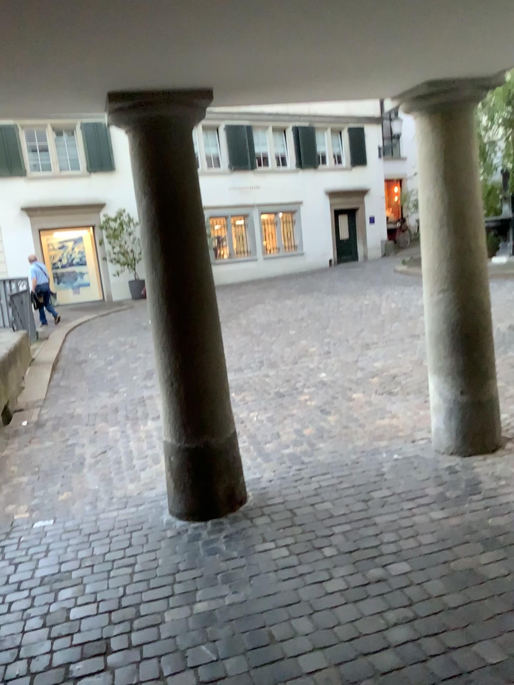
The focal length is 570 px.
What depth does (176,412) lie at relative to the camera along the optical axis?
2.98 meters

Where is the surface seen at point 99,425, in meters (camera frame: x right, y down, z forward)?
(-1.34, 0.78, 4.86)

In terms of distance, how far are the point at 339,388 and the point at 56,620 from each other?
3.15 m

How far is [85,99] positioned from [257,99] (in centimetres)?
98

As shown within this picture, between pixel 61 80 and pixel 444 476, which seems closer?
pixel 61 80

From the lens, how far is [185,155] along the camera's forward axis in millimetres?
2850

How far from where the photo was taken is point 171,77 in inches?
101

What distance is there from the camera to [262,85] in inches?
114

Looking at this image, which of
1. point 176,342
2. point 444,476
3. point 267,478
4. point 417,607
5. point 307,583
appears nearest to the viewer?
point 417,607

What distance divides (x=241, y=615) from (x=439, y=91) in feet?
9.40

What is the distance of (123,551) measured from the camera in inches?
108

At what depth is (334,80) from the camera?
290cm

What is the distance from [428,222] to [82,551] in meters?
2.65

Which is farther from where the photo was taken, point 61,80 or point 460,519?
point 460,519

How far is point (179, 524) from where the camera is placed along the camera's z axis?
2.95 metres

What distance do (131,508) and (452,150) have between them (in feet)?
9.07

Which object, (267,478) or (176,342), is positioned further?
(267,478)

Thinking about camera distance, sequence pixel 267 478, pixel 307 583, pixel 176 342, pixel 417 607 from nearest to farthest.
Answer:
pixel 417 607, pixel 307 583, pixel 176 342, pixel 267 478

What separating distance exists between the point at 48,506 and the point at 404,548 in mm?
2145

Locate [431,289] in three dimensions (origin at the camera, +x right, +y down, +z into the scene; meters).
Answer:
(1.08, -0.28, 3.50)

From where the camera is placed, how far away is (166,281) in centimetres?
292

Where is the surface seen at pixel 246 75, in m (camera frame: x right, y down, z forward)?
(-0.04, -1.22, 2.66)

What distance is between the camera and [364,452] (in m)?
3.62
